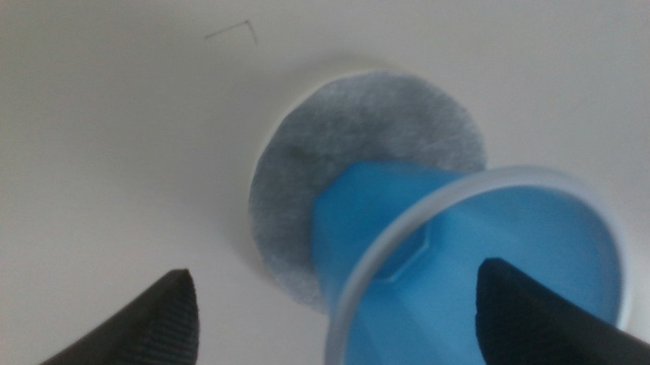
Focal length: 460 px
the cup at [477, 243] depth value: 7.6 inches
